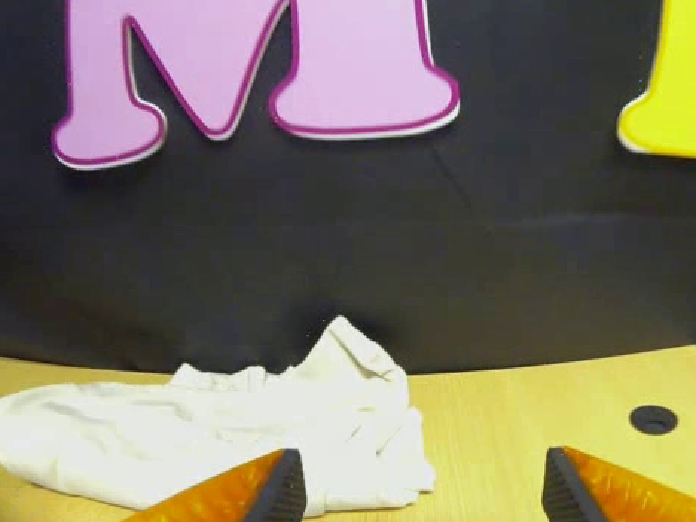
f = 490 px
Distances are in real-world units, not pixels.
Q: Distance from the spot at (207, 397) to the spot at (182, 391)?
A: approx. 0.036 m
Q: Give me the range from the camera to the spot at (406, 345).
A: approx. 0.510 m
Q: Looking at this photo, what's the depth of the spot at (159, 327)?
A: approx. 0.501 m
Q: Estimate the distance that separates the spot at (159, 327) and the spot at (391, 84).
A: approx. 0.376 m
Q: In terms of distance to the camera, which is greater: the spot at (253, 396) or the spot at (391, 84)?
A: the spot at (253, 396)
Q: The spot at (478, 375) closer than 0.4 m to the lens? Return a boolean.
A: false
Q: How far off is the spot at (207, 397) from whoever took this picture?
A: approx. 0.519 m
Q: Give me the depth of the spot at (182, 391).
A: approx. 0.528 m
